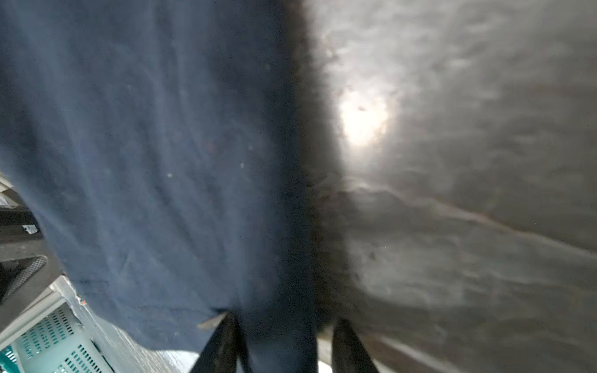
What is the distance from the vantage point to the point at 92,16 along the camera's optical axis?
0.188 feet

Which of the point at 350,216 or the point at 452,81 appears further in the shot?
the point at 350,216

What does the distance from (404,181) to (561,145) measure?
2.5 centimetres

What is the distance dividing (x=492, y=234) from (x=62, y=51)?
9.8cm

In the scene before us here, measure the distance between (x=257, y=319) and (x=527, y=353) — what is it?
63 mm

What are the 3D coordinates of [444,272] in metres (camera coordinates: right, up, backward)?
(0.032, -0.018, -0.068)

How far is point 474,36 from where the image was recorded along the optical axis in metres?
0.043

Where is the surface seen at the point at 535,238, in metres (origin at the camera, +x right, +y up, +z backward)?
(0.041, -0.008, -0.054)

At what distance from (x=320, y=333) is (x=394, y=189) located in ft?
0.225

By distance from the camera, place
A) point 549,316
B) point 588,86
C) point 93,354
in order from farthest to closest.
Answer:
point 93,354 → point 549,316 → point 588,86

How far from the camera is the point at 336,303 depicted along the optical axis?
9.7cm

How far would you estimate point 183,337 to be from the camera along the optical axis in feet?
0.433

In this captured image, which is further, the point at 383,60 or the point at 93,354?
the point at 93,354

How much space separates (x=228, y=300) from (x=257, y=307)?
0.065ft

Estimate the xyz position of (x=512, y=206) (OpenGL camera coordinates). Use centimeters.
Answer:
(3.7, -0.3, -5.3)

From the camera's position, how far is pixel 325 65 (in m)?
0.057

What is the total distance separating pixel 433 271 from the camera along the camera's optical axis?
69 millimetres

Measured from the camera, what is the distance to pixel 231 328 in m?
0.091

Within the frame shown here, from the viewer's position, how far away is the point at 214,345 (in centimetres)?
8.3

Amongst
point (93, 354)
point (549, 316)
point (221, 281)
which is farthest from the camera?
point (93, 354)

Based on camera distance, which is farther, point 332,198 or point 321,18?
point 332,198

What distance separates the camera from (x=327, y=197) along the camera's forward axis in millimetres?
76

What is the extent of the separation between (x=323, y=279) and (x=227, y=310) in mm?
35
